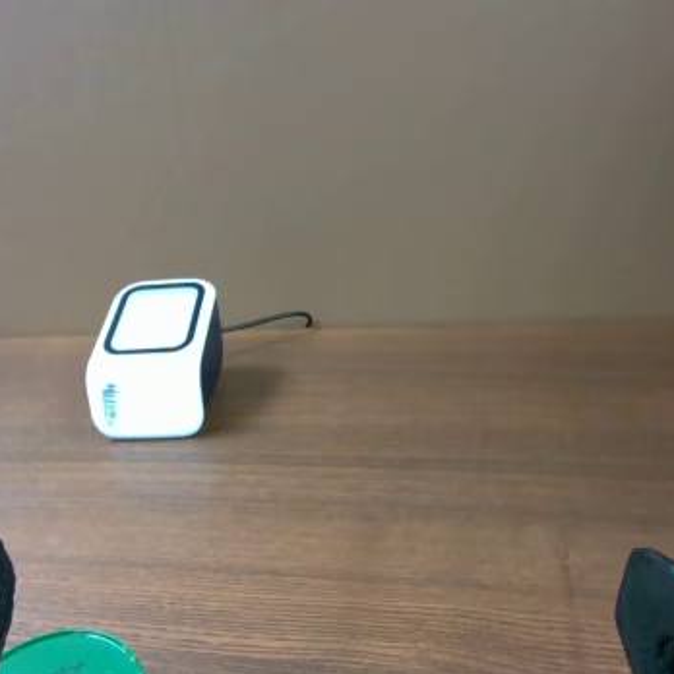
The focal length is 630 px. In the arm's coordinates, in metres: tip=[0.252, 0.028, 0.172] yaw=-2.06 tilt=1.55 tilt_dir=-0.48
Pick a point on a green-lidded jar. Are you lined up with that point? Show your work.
Green-lidded jar: at (70, 665)
Going straight down, the gripper lands: below the image
Gap right in the image ≈ -0.092 m
Gap up in the image ≈ 0.071 m
Image right, in the arm's axes = (cos(yaw), sin(yaw)) = (cos(-2.06), sin(-2.06)) = (-0.470, -0.883)
Image up, in the arm's axes = (-sin(yaw), cos(yaw)) = (0.883, -0.470)
Move = gap right × image right + gap up × image up = -0.092 × (-0.470, -0.883) + 0.071 × (0.883, -0.470) = (0.106, 0.048) m
New position = tip + move = (0.252, 0.028) + (0.106, 0.048) = (0.358, 0.076) m
Distance to move = √(0.106² + 0.048²) = 0.116 m
Lined up (within 0.02 m)? 0.116 ≥ 0.02, so no
